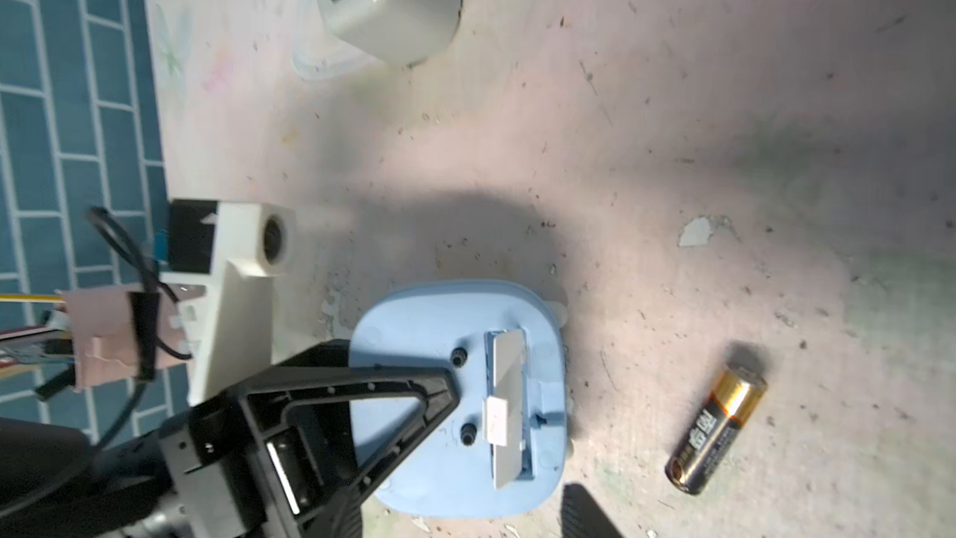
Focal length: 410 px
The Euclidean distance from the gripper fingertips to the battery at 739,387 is 4.3 inches.
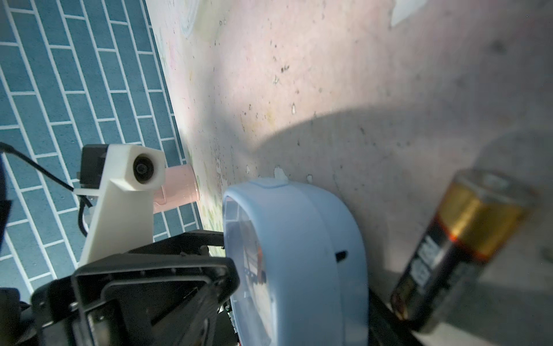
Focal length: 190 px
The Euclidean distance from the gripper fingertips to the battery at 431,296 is 2.4 inches.
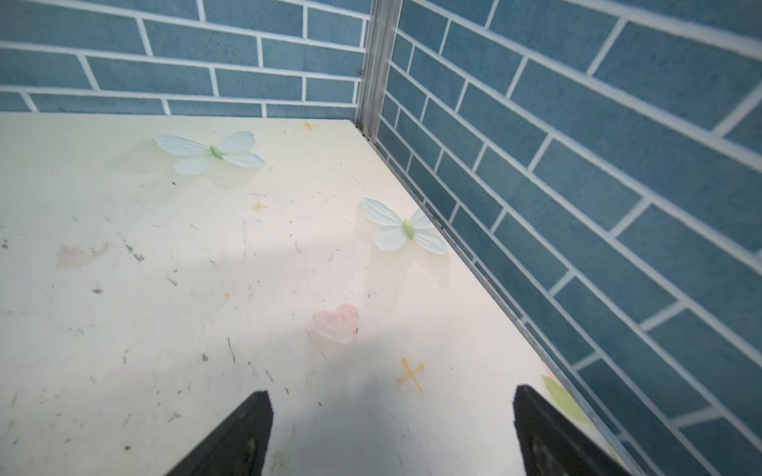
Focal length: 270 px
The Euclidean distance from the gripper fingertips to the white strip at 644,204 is 10.0 inches.
